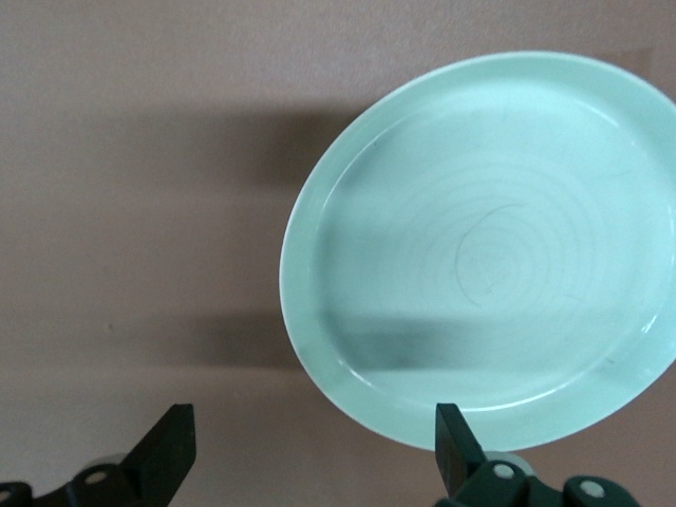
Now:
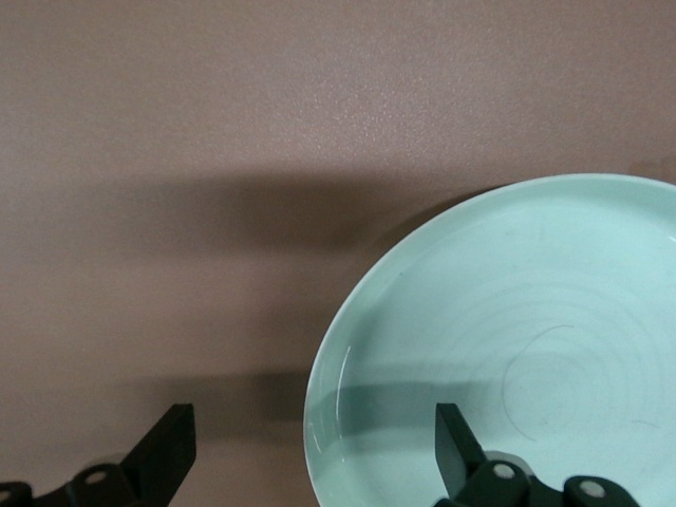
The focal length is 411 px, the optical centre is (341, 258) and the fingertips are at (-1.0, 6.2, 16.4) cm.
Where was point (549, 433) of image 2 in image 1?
[492, 301]
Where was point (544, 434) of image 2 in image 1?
[488, 301]
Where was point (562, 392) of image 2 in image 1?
[507, 264]
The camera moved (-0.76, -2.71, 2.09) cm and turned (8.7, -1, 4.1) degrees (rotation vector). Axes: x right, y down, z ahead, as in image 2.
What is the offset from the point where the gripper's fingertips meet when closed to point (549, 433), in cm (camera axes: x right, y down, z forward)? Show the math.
In image 1: (492, 301)
Lens distortion: small
Corrected for the turn = (492, 301) rotated by (-8.7, 1, -4.1) degrees = (509, 354)
Shift in y = 354 - 433 = -79 px
Pixels from centre = 354 - 258 = 96 px
Depth = (focal length * move down - pixels from centre * move ahead) / shift = (411 * (-2.71) - 96 * 2.09) / (-79) = (-1113.81 - 200.64) / (-79) = -1314.45 / (-79) = 16.6 cm
Right of the camera ≈ 8.5 cm
Down from the camera ≈ 7.2 cm
Offset = (right, down, depth) - fingertips = (8.5, 7.2, 16.6) - (-1.0, 6.2, 16.4) = (9.5, 1.0, 0.2) cm
Between the fingers? no
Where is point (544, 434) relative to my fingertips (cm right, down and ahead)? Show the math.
In image 1: (488, 301)
Lens distortion: small
Corrected for the turn = (488, 301) rotated by (-8.7, 1, -4.1) degrees = (505, 355)
Shift in y = 355 - 434 = -79 px
Pixels from centre = 355 - 258 = 97 px
Depth = (focal length * move down - pixels from centre * move ahead) / shift = (411 * (-2.71) - 97 * 2.09) / (-79) = (-1113.81 - 202.73) / (-79) = -1316.54 / (-79) = 16.7 cm
Right of the camera = (x - centre x) * depth / focal length = (544 - 341) * 16.7 / 411 = 8.2 cm
Down from the camera = (y - centre y) * depth / focal length = (434 - 258) * 16.7 / 411 = 7.2 cm
Offset = (right, down, depth) - fingertips = (8.2, 7.2, 16.7) - (-1.0, 6.2, 16.4) = (9.2, 1.0, 0.3) cm
Between the fingers? no
